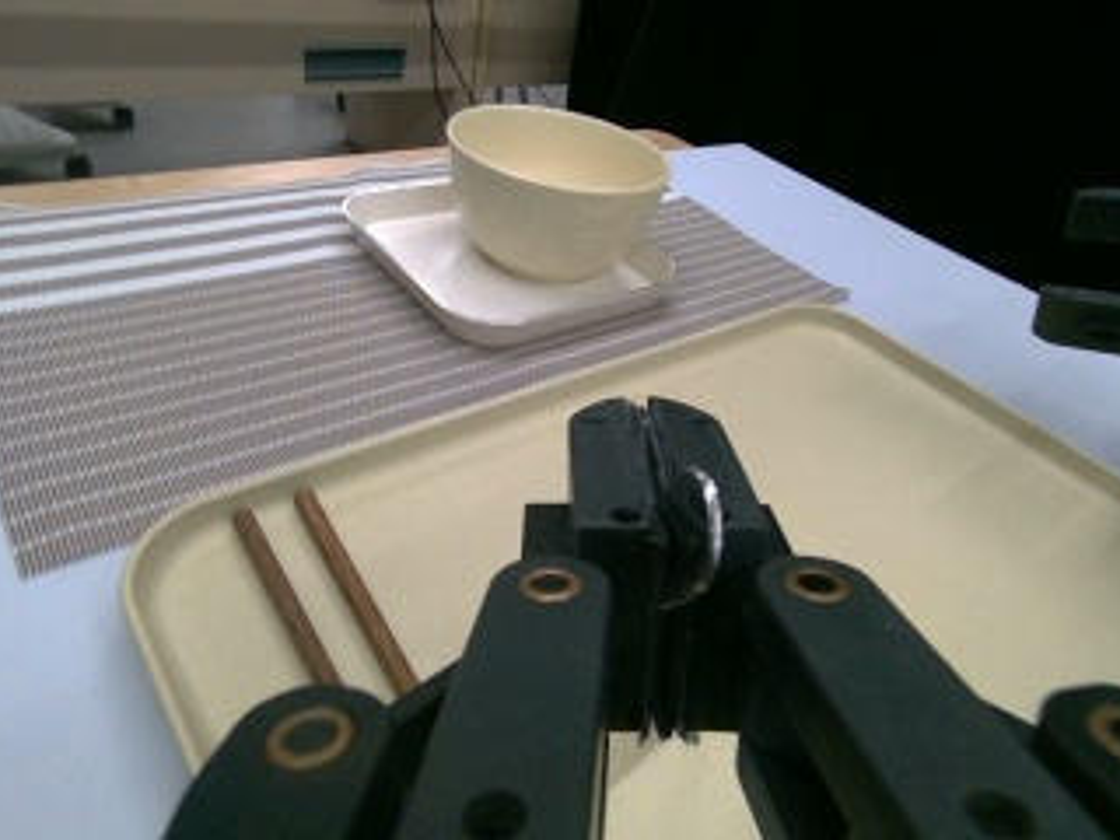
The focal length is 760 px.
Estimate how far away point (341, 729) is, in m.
0.057
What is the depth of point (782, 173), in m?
0.646
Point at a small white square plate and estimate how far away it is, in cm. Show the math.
Pixel: (502, 309)
Opposite edges: (358, 235), (627, 310)
Size in pixels = sqrt((627 - 358)**2 + (310 - 235)**2) = 279 px
Physical size ~ 14.5 cm
Depth = focal length * physical size / size in pixels = 760 * 14.5 / 279 = 39.5 cm
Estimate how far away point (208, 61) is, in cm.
131.6
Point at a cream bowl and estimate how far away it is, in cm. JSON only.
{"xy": [516, 141], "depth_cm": 44.3}
